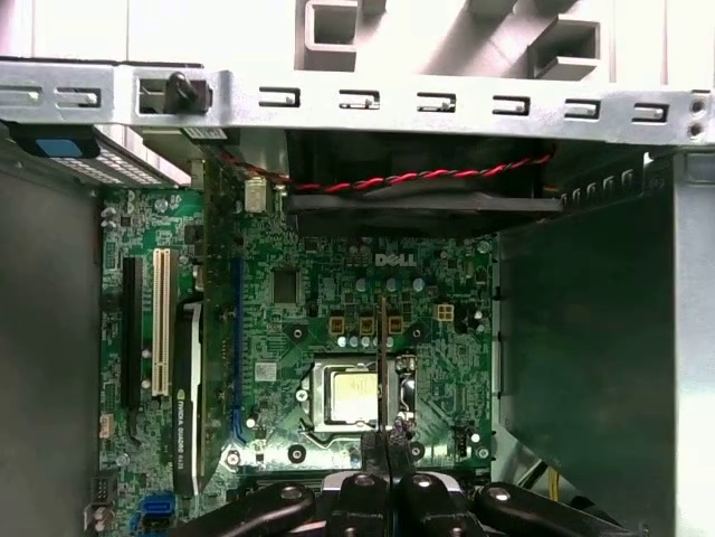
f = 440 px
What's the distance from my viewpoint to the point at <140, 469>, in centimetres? 26.6 cm.
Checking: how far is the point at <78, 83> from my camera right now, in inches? 4.6 in.
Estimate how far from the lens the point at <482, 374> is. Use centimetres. About 28.5 cm.
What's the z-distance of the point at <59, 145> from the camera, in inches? Its depth is about 5.7 in.
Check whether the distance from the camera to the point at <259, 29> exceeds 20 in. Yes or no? No
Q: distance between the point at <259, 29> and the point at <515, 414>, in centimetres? Roughly 29.6 cm in a straight line.
